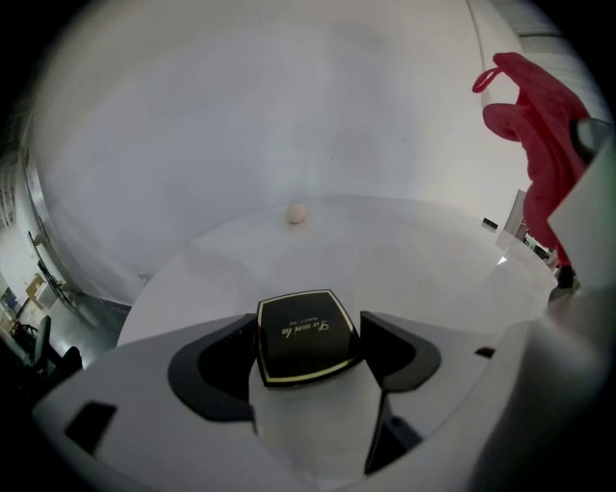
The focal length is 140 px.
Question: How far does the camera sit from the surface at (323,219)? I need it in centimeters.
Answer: 28.2 centimeters

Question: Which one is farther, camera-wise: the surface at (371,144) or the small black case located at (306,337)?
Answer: the surface at (371,144)

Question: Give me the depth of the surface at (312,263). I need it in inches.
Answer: 7.2 inches

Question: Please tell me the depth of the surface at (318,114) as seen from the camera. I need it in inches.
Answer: 12.1 inches

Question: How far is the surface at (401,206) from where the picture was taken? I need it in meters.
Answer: 0.386 meters

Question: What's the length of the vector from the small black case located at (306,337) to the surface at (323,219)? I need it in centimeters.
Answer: 22.6 centimeters

